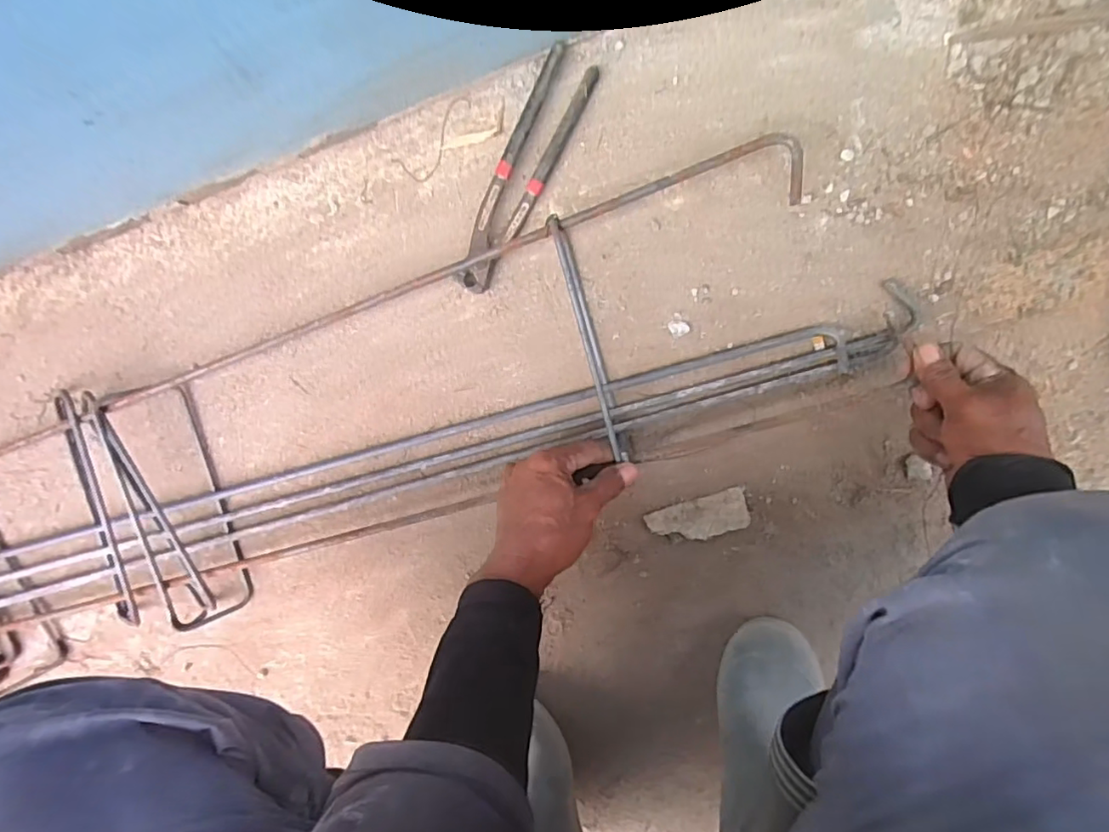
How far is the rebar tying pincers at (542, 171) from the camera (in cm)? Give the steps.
Edges: (567, 43), (458, 280)
True size: about 23.2 cm
Size in the image = sqrt((567 - 458)^2 + (280 - 43)^2) = 261 px
Focal length: about 560 px
Distance from the camera = focal length * true size / size in the image = 560 * 23.2 / 261 = 49.8 cm
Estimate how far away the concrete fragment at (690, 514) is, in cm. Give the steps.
Edges: (650, 532), (747, 503)
True size: about 9.9 cm
Size in the image = sqrt((747 - 650)^2 + (532 - 503)^2) = 101 px
Distance from the camera = focal length * true size / size in the image = 560 * 9.9 / 101 = 54.9 cm
